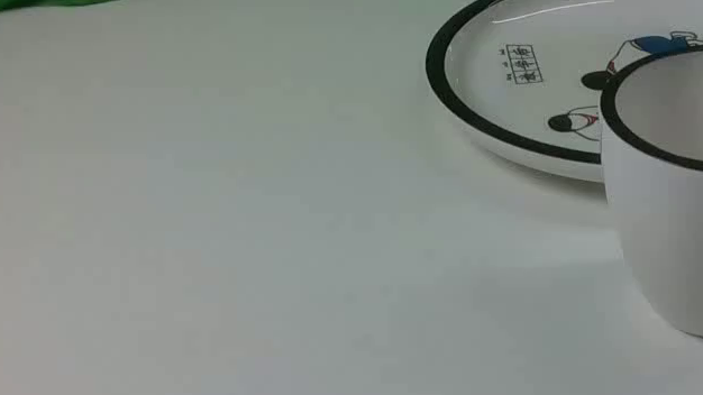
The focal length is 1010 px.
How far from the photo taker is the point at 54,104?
50.4 cm

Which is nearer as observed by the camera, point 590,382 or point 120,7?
point 590,382

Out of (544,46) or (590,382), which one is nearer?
(590,382)

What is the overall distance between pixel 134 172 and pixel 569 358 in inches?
8.45

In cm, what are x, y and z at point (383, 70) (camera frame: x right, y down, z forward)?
(1.6, -6.2, 49.8)

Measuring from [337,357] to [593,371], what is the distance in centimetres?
8.3

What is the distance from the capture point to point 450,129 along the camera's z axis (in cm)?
44.3

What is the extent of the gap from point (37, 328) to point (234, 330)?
7.1 centimetres

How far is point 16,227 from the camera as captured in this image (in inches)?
16.52

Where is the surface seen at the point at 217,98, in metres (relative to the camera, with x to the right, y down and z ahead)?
(-0.064, -0.047, 0.493)

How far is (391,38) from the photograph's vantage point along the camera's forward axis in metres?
0.525

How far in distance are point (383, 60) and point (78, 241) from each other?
0.590 feet

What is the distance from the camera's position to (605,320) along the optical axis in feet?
1.088

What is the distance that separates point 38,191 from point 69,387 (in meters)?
0.127

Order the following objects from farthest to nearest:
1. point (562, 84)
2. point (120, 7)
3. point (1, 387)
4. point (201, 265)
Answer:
point (120, 7), point (562, 84), point (201, 265), point (1, 387)

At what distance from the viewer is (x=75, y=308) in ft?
1.222

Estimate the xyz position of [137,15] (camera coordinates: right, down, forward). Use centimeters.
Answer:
(-11.9, -10.2, 58.3)

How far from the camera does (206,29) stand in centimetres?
55.7

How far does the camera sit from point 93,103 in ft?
1.640

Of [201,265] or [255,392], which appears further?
[201,265]

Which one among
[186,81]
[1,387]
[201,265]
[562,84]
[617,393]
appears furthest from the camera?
[186,81]

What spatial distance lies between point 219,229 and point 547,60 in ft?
0.586

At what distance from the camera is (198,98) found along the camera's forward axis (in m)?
0.495
